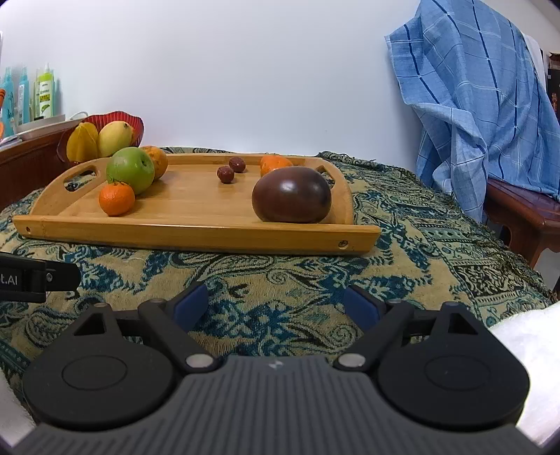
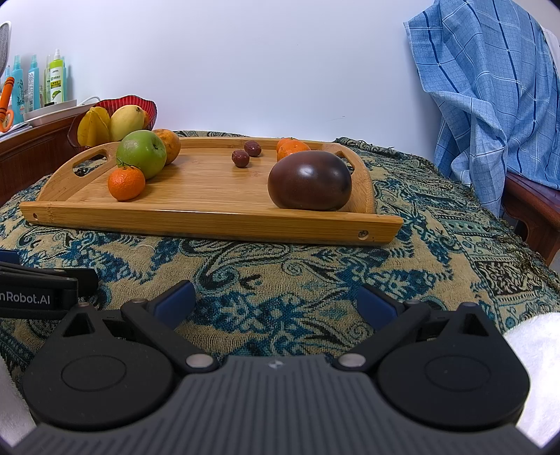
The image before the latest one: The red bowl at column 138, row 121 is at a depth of 53 cm.
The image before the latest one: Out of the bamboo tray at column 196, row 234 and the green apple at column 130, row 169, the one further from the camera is the green apple.
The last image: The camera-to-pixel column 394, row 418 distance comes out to 4 cm.
